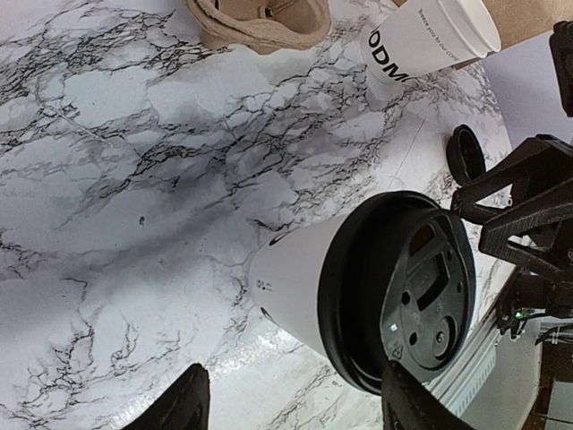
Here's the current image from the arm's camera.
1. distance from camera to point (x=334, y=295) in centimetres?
~9.9 centimeters.
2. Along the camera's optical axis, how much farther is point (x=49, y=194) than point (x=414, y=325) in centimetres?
~3.5 centimeters.
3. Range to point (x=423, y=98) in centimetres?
~32.9 centimeters.
